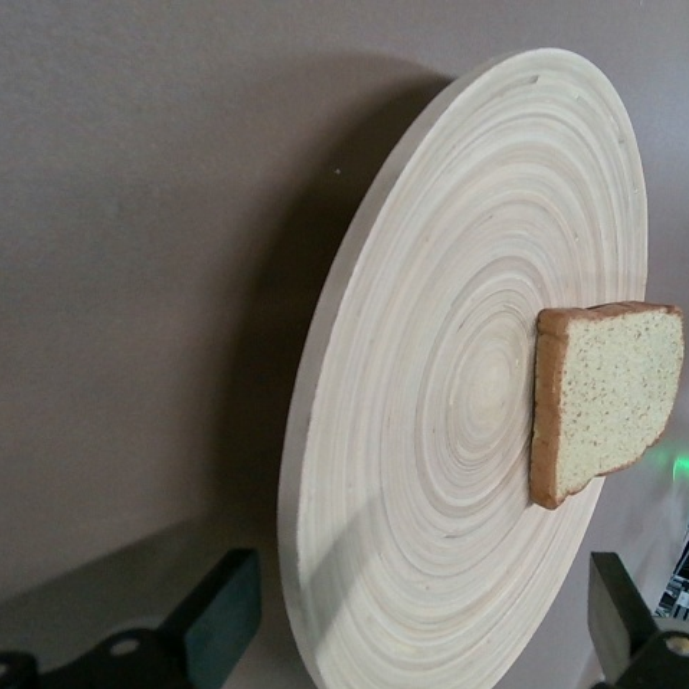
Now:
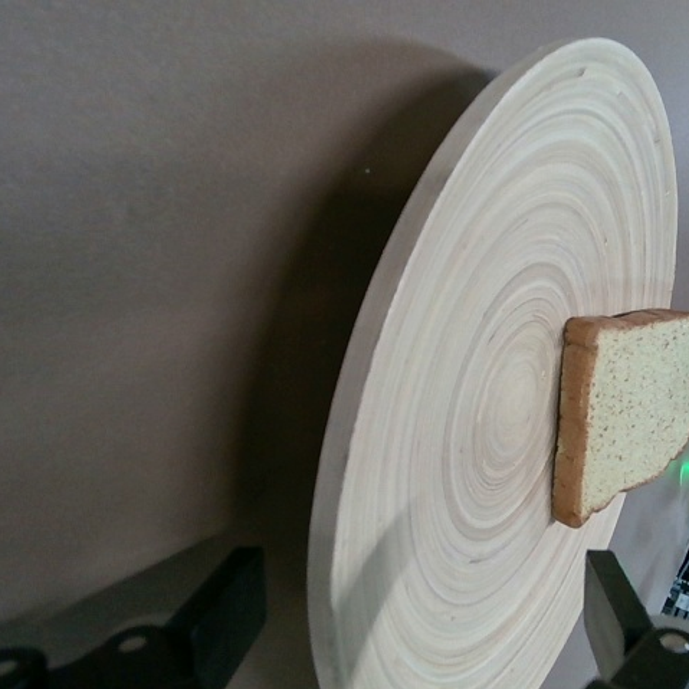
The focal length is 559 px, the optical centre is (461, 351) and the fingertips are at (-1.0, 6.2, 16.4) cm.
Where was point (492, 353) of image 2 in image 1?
[463, 339]
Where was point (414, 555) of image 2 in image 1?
[388, 526]
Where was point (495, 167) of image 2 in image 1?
[453, 166]
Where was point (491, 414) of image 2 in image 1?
[463, 398]
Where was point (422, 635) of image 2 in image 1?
[396, 599]
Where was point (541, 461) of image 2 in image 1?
[518, 445]
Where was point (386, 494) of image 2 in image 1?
[355, 464]
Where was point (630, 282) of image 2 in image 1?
[604, 276]
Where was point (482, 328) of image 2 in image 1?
[451, 316]
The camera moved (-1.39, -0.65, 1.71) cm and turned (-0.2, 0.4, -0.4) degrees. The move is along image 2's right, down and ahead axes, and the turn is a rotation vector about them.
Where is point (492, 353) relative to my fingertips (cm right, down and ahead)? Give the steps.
In image 1: (463, 339)
Lens distortion: small
With the camera's turn undone = (463, 339) rotated by (0.2, -0.4, 0.4) degrees = (459, 337)
Disparity in x = 459 - 492 = -33 px
Pixels from centre = 459 - 461 = -2 px
Depth = (focal length * move right - pixels from centre * move ahead) / disparity = (559 * (-1.39) - (-2) * 1.71) / (-33) = (-777.01 - (-3.42)) / (-33) = -773.59 / (-33) = 23.4 cm
Right of the camera = (x - centre x) * depth / focal length = (492 - 461) * 23.4 / 559 = 1.3 cm
Down from the camera = (y - centre y) * depth / focal length = (353 - 351) * 23.4 / 559 = 0.1 cm
From the fingertips = (right, down, depth) - fingertips = (1.3, 0.1, 23.4) - (-1.0, 6.2, 16.4) = (2.3, -6.1, 7.0) cm
Between the fingers? no
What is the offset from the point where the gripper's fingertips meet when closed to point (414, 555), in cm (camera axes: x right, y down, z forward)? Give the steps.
In image 1: (388, 526)
Lens distortion: small
With the camera's turn undone = (388, 526) rotated by (0.2, -0.4, 0.4) degrees = (383, 523)
Disparity in y = 523 - 555 = -32 px
Pixels from centre = 523 - 351 = 172 px
Depth = (focal length * move down - pixels from centre * move ahead) / disparity = (559 * (-0.65) - 172 * 1.71) / (-32) = (-363.35 - 294.12) / (-32) = -657.47 / (-32) = 20.5 cm
Right of the camera = (x - centre x) * depth / focal length = (414 - 461) * 20.5 / 559 = -1.7 cm
Down from the camera = (y - centre y) * depth / focal length = (555 - 351) * 20.5 / 559 = 7.5 cm
From the fingertips = (right, down, depth) - fingertips = (-1.7, 7.5, 20.5) - (-1.0, 6.2, 16.4) = (-0.7, 1.3, 4.1) cm
Between the fingers? no
